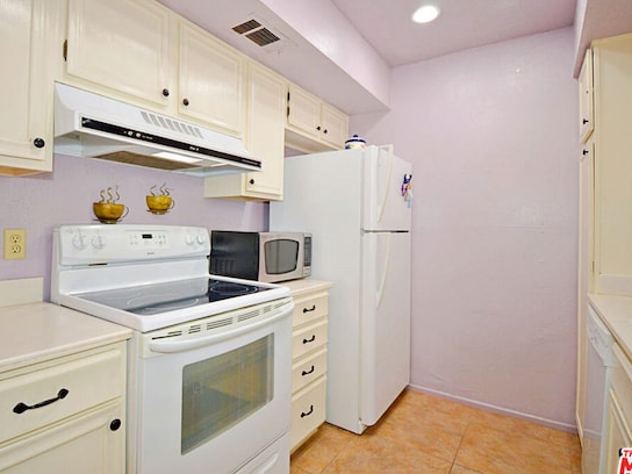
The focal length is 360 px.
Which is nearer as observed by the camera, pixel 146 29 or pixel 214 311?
pixel 214 311

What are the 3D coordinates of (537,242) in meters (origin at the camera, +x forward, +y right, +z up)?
(2.43, 1.45, -0.04)

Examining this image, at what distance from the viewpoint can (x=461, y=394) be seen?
8.73ft

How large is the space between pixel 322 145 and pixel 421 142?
76cm

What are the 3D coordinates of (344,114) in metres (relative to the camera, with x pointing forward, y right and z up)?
(3.10, 0.24, 1.04)

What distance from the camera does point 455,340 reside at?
269cm

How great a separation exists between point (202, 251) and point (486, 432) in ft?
6.73

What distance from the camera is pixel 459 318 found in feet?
8.78

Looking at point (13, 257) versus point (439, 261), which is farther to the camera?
point (439, 261)

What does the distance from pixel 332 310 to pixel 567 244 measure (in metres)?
1.54

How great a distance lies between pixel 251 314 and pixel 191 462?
0.54 meters

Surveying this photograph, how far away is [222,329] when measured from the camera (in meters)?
1.30

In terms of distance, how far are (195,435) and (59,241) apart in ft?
3.00

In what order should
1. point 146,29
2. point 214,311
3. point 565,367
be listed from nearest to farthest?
point 214,311 < point 146,29 < point 565,367

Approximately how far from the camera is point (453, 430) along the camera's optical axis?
2.29 metres

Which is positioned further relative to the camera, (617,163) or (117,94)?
(617,163)

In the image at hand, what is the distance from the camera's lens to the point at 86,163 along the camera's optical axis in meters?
1.61

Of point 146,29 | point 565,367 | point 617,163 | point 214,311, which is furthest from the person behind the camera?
point 565,367

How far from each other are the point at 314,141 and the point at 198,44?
1133mm

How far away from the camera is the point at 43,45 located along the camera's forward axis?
4.00ft

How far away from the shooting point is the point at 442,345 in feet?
8.97

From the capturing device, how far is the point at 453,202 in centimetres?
271

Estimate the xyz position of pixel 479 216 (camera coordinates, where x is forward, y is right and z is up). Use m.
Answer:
(2.62, 1.16, 0.14)
